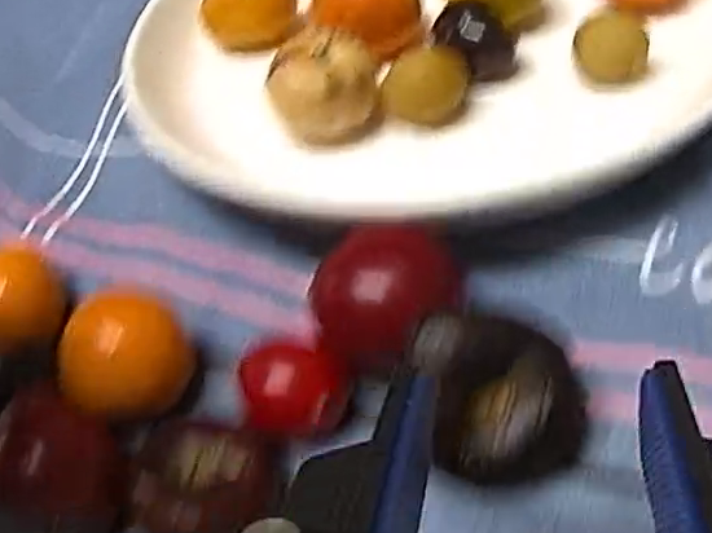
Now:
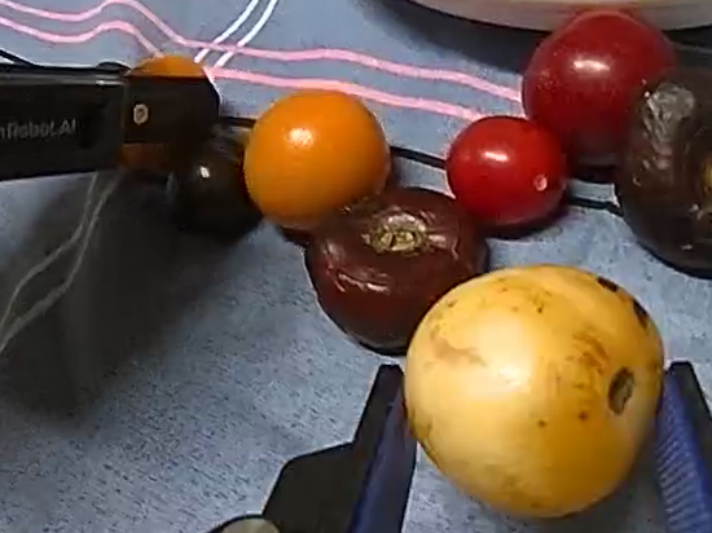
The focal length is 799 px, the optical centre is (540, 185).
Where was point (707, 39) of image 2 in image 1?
[506, 235]
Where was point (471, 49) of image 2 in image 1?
[277, 237]
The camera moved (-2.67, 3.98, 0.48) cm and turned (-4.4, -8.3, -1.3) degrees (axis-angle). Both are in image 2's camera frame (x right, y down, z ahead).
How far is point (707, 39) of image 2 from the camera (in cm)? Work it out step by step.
Match in image 1: (506, 235)
Lens distortion: small
Corrected for the turn = (506, 235) rotated by (4.4, 8.3, 1.3) degrees = (622, 174)
Shift in y = 174 - 39 = 135 px
Pixels from centre = 174 - 185 = -11 px
Depth = (focal length * move down - pixels from centre * move ahead) / shift = (799 * 3.98 - (-11) * 0.48) / 135 = (3180.02 - (-5.28)) / 135 = 3185.3 / 135 = 23.6 cm
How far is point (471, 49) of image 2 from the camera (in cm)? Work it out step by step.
Match in image 1: (277, 237)
Lens distortion: too large to triangulate
Depth ~ 25.7 cm
